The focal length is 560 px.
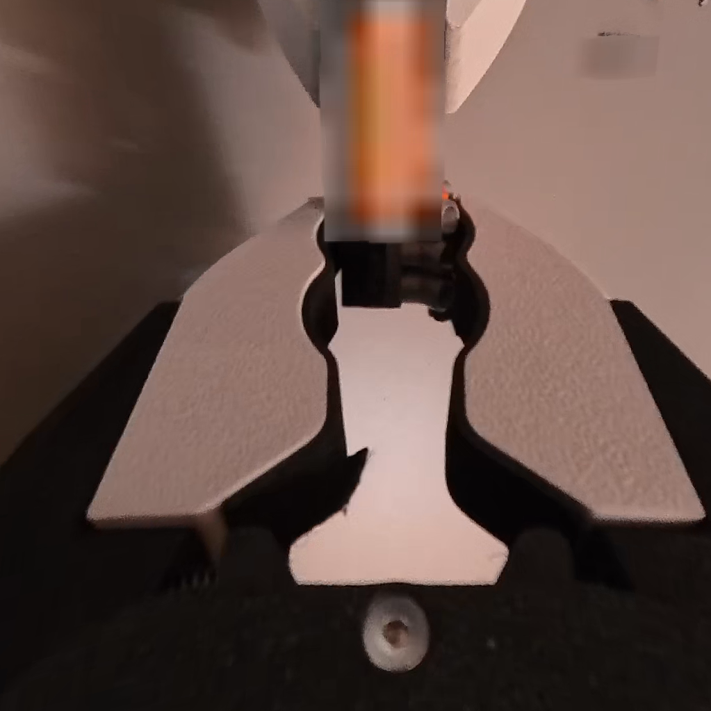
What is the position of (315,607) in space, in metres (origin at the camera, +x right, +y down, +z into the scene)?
(-0.003, 0.022, 0.057)

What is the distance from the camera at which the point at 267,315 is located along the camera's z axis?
0.304ft

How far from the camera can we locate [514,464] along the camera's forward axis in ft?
0.232

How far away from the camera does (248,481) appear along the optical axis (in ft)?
0.234

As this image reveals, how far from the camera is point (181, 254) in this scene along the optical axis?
0.183 meters

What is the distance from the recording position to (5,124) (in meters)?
0.161

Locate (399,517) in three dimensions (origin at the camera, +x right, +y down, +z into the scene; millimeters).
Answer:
(17, 55, 220)

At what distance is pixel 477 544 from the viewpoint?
0.770 feet

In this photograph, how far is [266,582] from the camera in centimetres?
6.3

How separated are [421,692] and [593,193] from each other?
264mm

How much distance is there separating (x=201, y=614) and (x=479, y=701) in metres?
0.025

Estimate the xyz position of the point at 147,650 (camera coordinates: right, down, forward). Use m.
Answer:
(-0.017, 0.024, 0.056)

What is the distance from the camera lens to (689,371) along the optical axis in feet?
0.262

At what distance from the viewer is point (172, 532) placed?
6.9 cm
